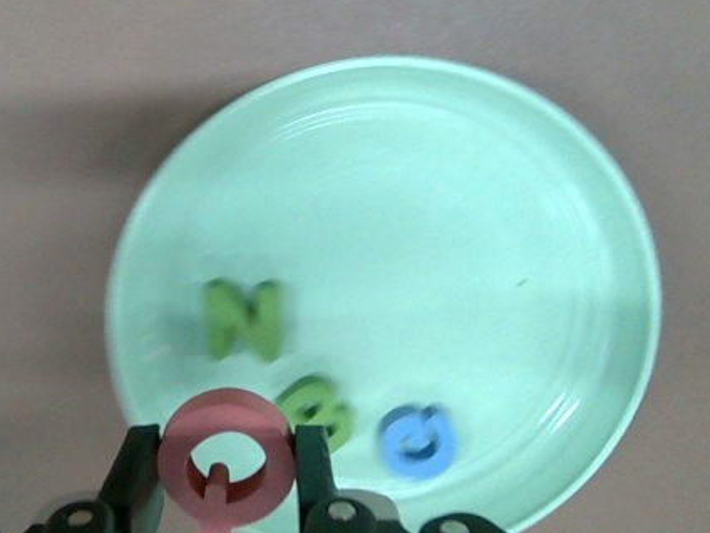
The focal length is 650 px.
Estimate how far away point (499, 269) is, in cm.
25.0
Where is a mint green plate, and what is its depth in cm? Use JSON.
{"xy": [456, 245], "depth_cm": 24.9}
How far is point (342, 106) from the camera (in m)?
0.234
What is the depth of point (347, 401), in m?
0.266
